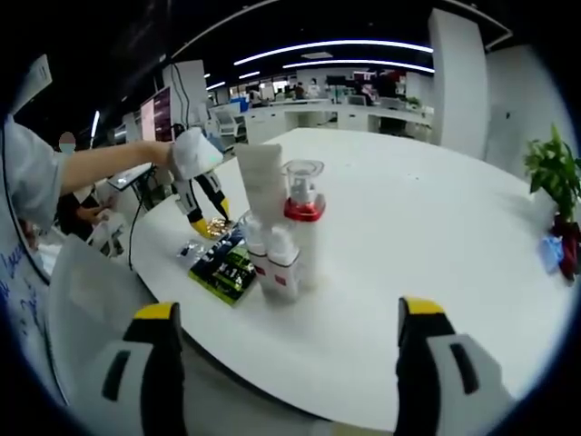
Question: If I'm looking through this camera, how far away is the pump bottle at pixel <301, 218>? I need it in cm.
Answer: 18.0 cm

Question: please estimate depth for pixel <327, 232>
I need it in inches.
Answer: 13.2 in

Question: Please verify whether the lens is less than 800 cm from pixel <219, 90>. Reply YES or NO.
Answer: YES

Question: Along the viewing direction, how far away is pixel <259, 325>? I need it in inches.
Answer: 8.3 in

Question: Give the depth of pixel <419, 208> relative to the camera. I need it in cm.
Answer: 35.9 cm

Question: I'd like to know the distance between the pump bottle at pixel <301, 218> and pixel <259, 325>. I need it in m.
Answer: 0.146 m

